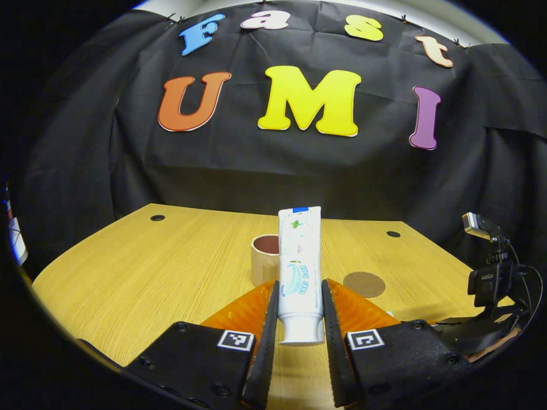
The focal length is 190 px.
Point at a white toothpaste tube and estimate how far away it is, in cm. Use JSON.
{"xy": [299, 266], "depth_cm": 13.8}
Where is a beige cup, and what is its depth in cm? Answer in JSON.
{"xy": [265, 259], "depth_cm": 27.7}
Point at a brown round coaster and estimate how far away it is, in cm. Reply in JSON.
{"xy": [364, 283], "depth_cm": 34.6}
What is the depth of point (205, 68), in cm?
49.5
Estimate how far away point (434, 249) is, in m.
0.500
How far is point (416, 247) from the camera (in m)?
0.515
